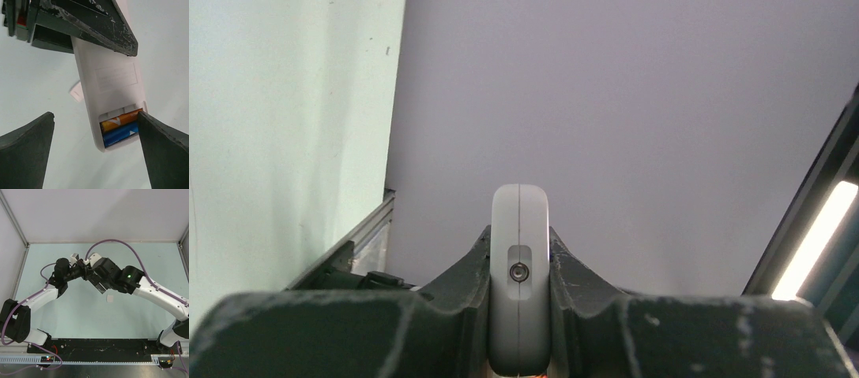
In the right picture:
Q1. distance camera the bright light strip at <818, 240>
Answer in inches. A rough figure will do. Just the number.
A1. 74

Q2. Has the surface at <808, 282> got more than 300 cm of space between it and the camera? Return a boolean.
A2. False

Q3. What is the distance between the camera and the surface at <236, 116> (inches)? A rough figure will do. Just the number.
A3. 12

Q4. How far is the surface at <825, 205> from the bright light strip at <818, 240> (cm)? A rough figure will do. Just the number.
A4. 20

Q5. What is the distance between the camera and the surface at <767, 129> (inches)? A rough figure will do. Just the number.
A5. 29

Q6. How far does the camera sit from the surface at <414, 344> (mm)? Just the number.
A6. 37

